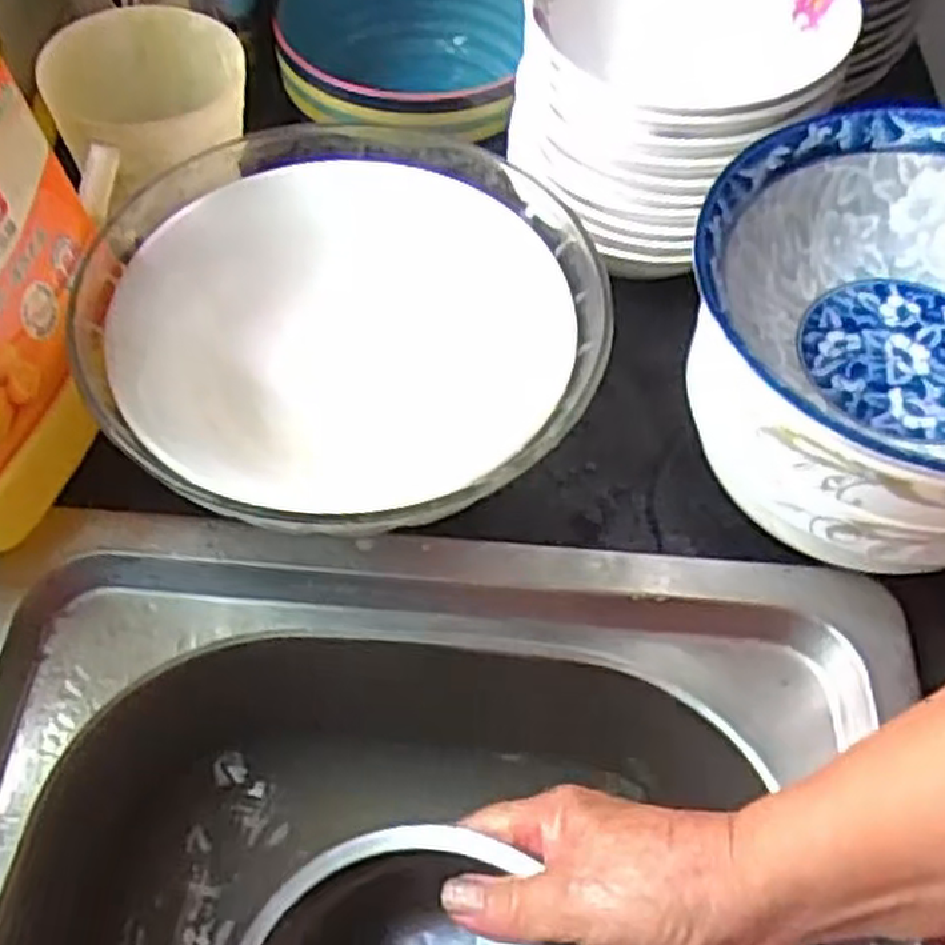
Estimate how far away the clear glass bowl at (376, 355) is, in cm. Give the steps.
Opposite edges: (69, 321), (616, 321)
Actual span ≈ 24.3 cm
Span in the image = 616 − 69 = 547 px
Focal length ≈ 1040 px
Distance = focal length × actual span / span in the image = 1040 × 24.3 / 547 = 46.2 cm
